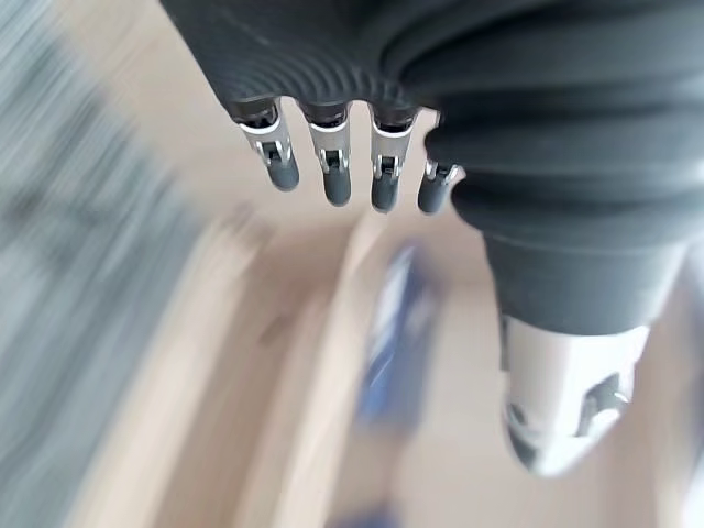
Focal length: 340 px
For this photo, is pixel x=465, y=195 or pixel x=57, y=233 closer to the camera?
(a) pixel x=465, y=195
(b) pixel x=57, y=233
(a)
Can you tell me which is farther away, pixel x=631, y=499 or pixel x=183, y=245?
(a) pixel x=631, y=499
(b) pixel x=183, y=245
(b)
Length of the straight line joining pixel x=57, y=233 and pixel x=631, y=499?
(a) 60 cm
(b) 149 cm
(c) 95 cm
(c)
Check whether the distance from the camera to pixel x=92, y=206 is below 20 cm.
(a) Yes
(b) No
(b)
